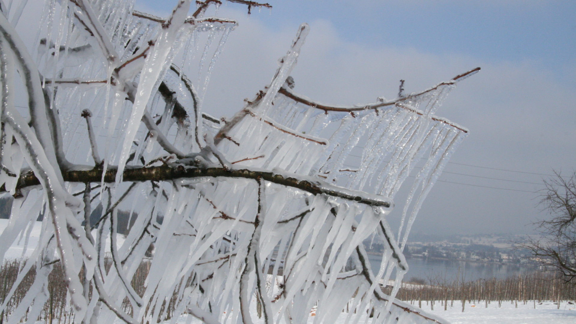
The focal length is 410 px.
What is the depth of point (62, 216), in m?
0.741
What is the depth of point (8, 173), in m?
0.778
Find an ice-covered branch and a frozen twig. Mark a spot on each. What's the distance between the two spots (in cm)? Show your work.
Ice-covered branch: at (213, 171), depth ~ 97.2 cm
Frozen twig: at (91, 137), depth ~ 105.3 cm
Difference in the image plane ~ 33.7 cm
Depth difference = 105.3 - 97.2 = 8.1 cm
Straight-line distance = sqrt(difference in the image plane**2 + depth difference**2) = sqrt(33.7**2 + 8.1**2) = 34.7 cm
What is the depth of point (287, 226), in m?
1.095
